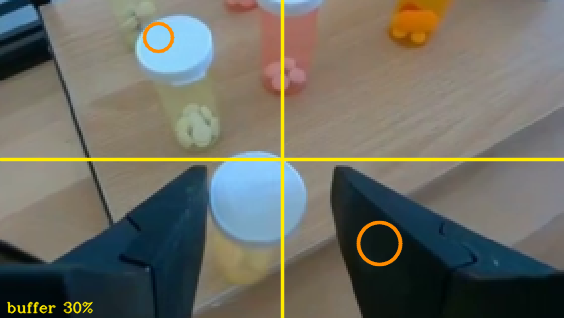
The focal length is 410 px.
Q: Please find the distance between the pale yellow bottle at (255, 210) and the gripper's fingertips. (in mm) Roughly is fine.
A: 6
